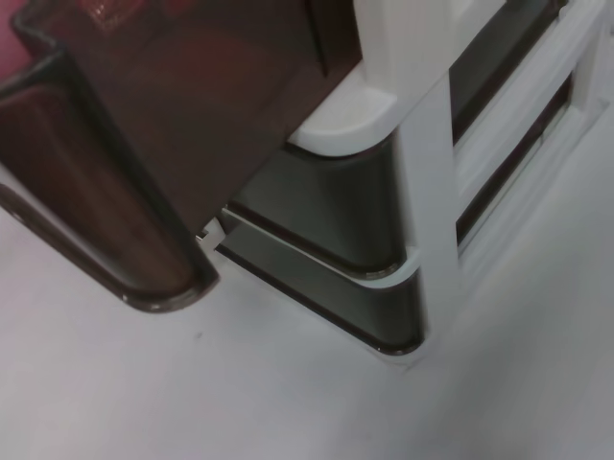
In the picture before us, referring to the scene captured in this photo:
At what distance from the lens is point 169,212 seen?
137 mm

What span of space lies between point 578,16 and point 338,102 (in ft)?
0.617

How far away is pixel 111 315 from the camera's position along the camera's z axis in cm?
40.0

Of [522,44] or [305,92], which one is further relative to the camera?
[522,44]

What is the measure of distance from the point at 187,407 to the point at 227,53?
0.259 m

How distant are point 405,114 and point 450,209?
81 millimetres

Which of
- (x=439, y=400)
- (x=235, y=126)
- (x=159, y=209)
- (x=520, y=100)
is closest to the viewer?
(x=159, y=209)

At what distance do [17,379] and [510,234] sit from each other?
1.059 feet

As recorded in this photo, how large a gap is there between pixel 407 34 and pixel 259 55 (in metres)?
0.043

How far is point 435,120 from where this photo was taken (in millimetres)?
203

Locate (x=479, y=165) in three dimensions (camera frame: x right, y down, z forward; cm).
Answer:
(8.2, -2.6, 26.1)

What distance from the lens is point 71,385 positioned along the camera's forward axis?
14.89 inches

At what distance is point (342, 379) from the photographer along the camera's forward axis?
0.339 m

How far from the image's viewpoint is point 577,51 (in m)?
0.297

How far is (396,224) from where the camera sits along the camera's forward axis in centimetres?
22.7

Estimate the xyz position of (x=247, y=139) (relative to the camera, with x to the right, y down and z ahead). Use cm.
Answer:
(-1.2, -2.4, 16.5)

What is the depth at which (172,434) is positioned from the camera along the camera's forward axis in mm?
345

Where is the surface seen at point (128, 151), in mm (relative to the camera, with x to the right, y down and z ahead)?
(-33, -15, 119)

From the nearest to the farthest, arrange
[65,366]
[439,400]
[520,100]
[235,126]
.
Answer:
[235,126], [520,100], [439,400], [65,366]

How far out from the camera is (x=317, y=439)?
326mm

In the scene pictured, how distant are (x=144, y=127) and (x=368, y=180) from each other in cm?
8.7

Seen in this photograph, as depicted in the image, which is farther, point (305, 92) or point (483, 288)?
point (483, 288)

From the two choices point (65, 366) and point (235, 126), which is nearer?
point (235, 126)
